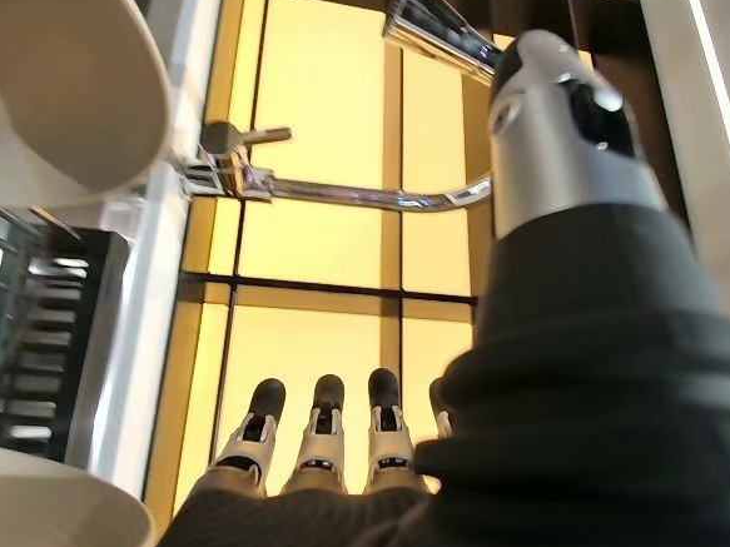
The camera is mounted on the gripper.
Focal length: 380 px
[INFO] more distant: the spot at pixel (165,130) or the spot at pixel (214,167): the spot at pixel (214,167)
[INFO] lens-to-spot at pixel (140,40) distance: 12.6 cm
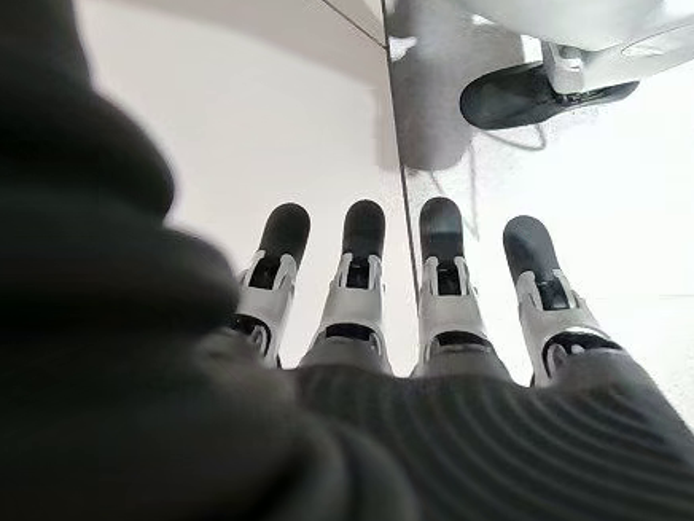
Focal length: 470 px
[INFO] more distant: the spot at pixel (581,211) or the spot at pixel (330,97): the spot at pixel (581,211)
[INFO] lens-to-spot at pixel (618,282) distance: 50.7 cm
